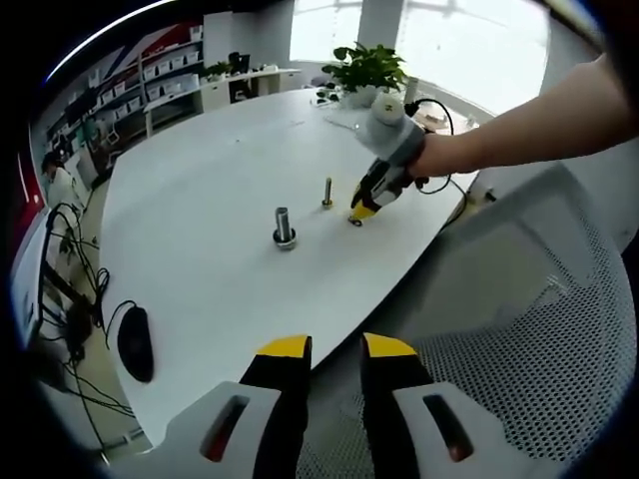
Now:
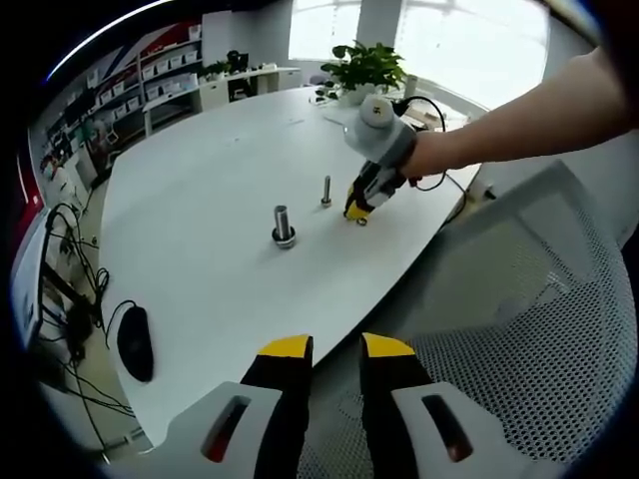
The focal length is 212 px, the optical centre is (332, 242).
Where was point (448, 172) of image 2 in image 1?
[453, 175]
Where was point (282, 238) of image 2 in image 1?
[282, 239]
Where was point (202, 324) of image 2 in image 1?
[202, 325]
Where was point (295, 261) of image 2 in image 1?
[295, 263]
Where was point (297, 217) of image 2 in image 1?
[297, 218]
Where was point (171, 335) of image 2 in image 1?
[171, 336]
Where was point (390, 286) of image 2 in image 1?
[391, 288]
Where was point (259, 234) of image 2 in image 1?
[259, 235]
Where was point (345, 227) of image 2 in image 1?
[347, 228]
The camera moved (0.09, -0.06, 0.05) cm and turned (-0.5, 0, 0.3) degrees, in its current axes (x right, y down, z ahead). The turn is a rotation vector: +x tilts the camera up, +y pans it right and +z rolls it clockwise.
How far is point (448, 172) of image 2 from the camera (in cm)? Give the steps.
Same point in image 1: (453, 175)
Lens distortion: too large to triangulate
Estimated depth: about 53.1 cm
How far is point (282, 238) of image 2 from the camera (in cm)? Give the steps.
Same point in image 1: (282, 239)
Lens distortion: small
Corrected for the turn = (282, 239) rotated by (0.5, 0, -0.3) degrees = (282, 237)
Shift in y = 237 - 238 = -1 px, too small to triangulate
Estimated depth: about 29.8 cm
